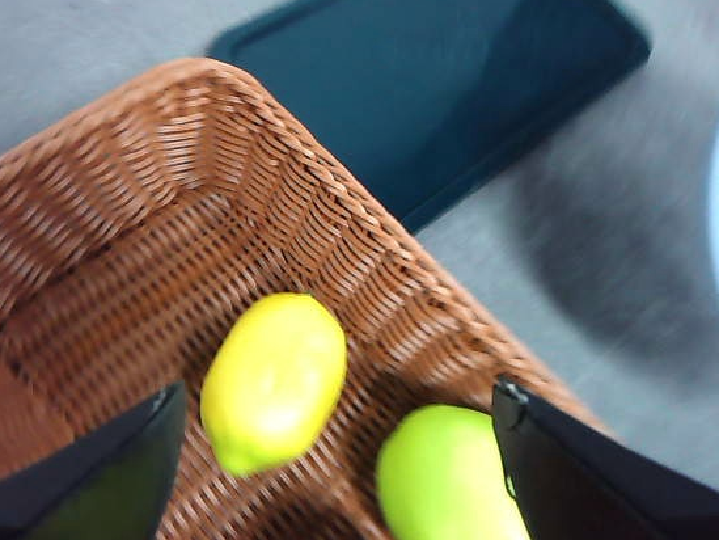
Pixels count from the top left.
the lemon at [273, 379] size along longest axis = 7.9 centimeters
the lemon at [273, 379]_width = 5.5 centimeters
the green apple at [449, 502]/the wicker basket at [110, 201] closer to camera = the green apple
